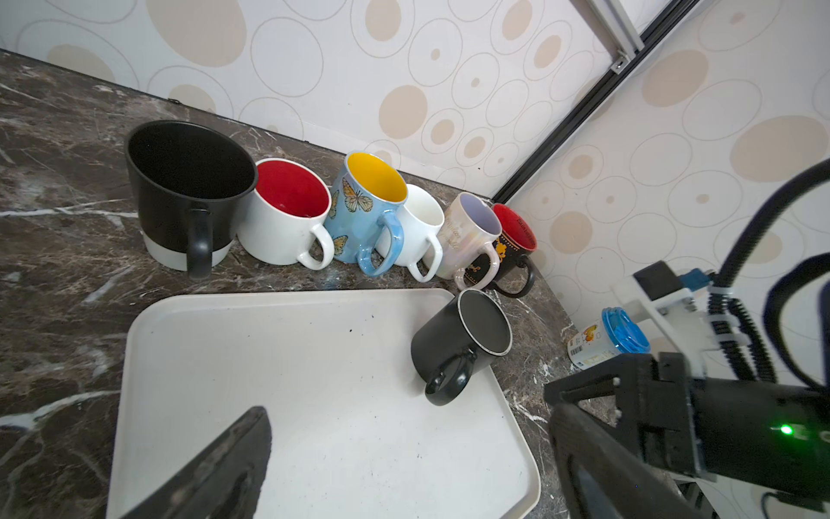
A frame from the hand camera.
To place a cup beside the blue mug at pixel [359, 206] on the side away from the red-lined black mug at pixel [514, 244], should it go right or left of the blue mug at pixel [359, 206] in the image? left
After rotating the image a quarter turn to the right, would the blue mug at pixel [359, 206] sit below or above the red-lined black mug at pixel [514, 244]? above
